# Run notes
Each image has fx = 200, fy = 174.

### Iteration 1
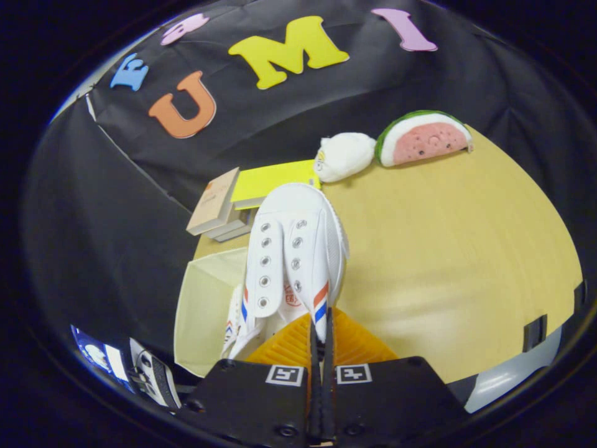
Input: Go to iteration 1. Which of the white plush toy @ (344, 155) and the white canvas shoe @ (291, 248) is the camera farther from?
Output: The white plush toy, by depth.

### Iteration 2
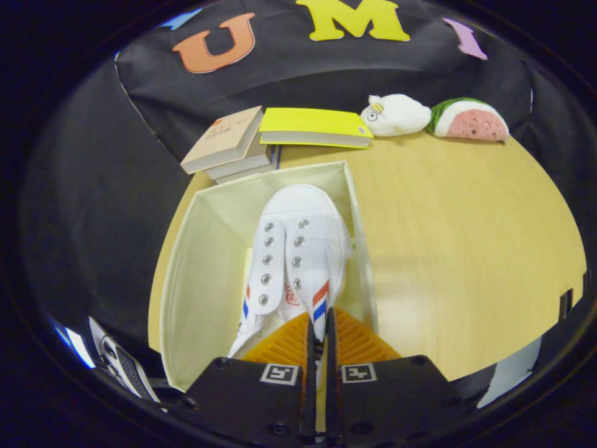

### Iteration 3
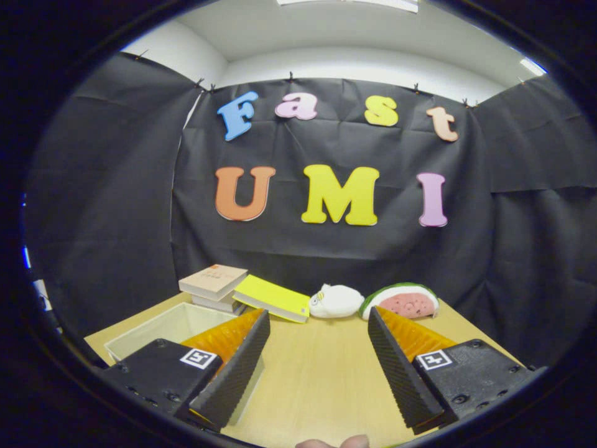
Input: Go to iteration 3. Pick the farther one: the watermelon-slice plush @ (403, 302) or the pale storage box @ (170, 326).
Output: The watermelon-slice plush, it's more distant.
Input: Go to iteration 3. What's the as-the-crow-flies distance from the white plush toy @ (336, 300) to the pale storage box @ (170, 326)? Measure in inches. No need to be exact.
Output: approx 20 inches
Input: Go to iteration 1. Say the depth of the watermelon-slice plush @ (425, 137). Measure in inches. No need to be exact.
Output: About 16 inches from the camera.
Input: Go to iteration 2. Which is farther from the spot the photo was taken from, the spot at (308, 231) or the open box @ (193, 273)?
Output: The open box @ (193, 273).
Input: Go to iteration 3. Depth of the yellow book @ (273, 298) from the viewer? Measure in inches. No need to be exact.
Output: That's 25 inches.
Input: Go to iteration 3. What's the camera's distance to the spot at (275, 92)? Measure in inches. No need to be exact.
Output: 39 inches, roughly.
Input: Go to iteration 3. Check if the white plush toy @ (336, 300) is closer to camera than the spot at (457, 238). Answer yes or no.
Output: Yes.
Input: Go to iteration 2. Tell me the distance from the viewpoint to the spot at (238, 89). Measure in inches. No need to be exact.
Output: 22 inches.
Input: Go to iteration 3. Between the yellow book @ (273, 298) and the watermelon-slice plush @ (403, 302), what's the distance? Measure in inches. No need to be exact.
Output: Around 17 inches, point to point.
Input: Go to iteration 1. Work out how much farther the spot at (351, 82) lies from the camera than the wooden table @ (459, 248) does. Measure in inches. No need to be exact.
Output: By about 10 inches.
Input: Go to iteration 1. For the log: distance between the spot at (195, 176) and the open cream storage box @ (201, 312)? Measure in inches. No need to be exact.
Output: Estimated: 32 inches.
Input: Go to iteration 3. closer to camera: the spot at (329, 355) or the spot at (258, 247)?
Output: That's the spot at (329, 355).
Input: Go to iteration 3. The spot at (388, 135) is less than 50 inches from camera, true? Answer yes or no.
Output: Yes.
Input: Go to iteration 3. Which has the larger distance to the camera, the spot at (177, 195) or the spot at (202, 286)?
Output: The spot at (177, 195) is the more distant one.
